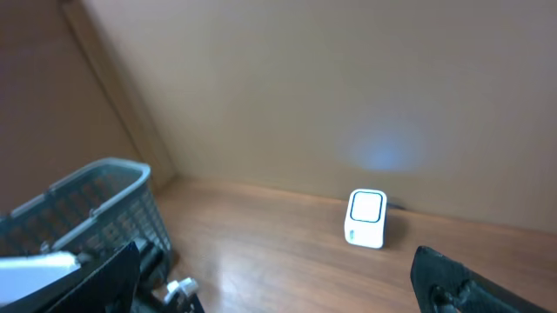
> How long is the white barcode scanner at 366,212 physically in mm? A rough figure will do.
137
> gripper aperture needed for the white barcode scanner at 366,212 in mm? A rough figure will do.
90
> Depth of the white barcode scanner at 366,212 from the viewer in mm? A rough figure will do.
686
